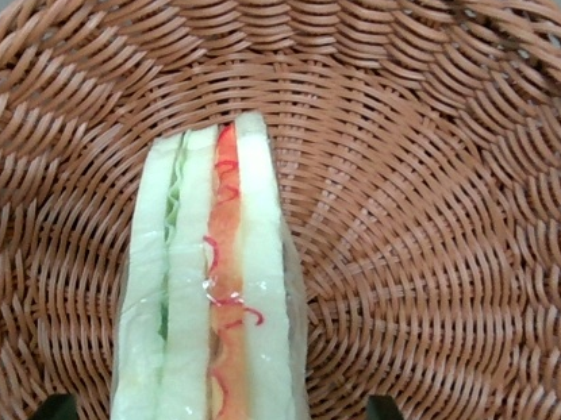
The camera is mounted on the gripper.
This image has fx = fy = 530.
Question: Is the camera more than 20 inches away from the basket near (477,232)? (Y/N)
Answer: N.

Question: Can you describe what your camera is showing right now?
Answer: I'm looking down into a brown woven basket. Inside it, left of center, is a sandwich in clear wrapping, with white bread and layers of green and orange-red filling. Two dark tips, probably my gripper's fingers, show at the bottom edge.

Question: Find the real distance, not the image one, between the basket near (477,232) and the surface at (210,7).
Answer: Around 5.5 inches, point to point.

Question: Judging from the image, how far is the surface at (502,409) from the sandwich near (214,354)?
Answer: I get 6.1 inches.

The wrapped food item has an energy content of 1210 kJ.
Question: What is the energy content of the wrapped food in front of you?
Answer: Its energy content is 1210 kJ.

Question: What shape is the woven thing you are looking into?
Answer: Round, like a bowl

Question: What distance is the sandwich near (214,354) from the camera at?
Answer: It's 5.4 inches away.

